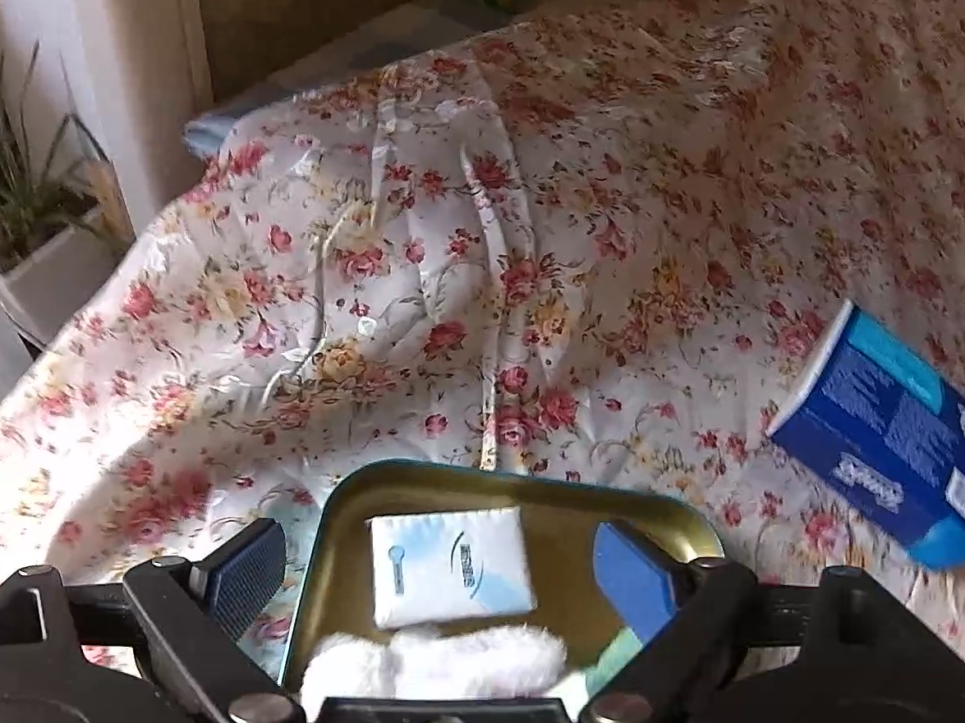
Point to a blue tissue box, then give the depth in m. Not visible? Then just say "unknown".
(x=891, y=443), 0.275 meters
Give the pixel coordinates of the bedspread. Not visible? Then just say "unknown".
(x=686, y=180)
Give the pixel coordinates of a white planter. Not visible? Then just say "unknown".
(x=45, y=263)
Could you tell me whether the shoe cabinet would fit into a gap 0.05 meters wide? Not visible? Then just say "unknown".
unknown
Where in the image can you see the white tissue packet? Not visible? Then just say "unknown".
(x=452, y=570)
